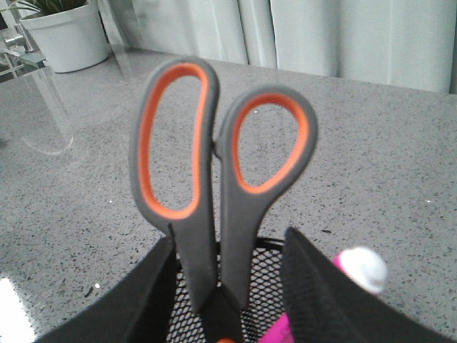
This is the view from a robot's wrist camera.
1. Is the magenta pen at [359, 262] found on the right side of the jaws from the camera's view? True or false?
true
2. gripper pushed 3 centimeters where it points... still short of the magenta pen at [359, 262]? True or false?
false
